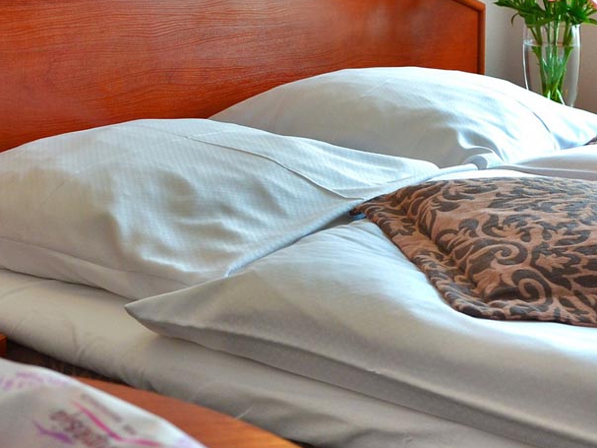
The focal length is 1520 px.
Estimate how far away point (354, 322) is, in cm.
172.9
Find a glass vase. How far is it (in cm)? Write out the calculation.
Pixel: (552, 59)
Edge pixels: (546, 23), (557, 100)
Size in the image = sqrt((557 - 546)**2 + (100 - 23)**2) = 78 px
Physical size ~ 17.9 cm
Distance from the camera = focal length * physical size / size in the image = 1520 * 17.9 / 78 = 348.8 cm
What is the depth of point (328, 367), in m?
1.744
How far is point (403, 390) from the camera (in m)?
1.701
